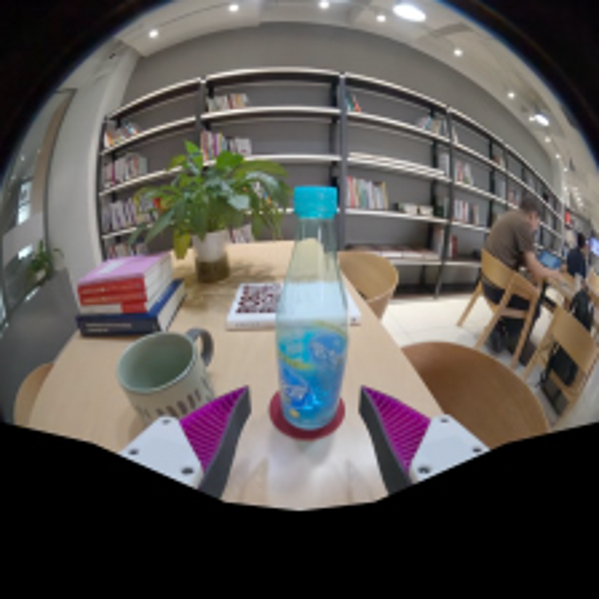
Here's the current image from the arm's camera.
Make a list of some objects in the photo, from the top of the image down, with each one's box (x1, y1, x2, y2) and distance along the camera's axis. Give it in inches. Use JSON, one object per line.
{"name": "clear plastic bottle", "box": [275, 187, 348, 431], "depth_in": 6.5}
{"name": "wooden chair", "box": [337, 251, 398, 318], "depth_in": 33.4}
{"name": "dark blue book", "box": [78, 278, 185, 337], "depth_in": 14.6}
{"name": "white patterned book", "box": [227, 283, 361, 329], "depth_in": 17.3}
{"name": "green ceramic mug", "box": [118, 329, 214, 425], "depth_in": 9.5}
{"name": "red round coaster", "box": [270, 393, 345, 441], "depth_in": 9.3}

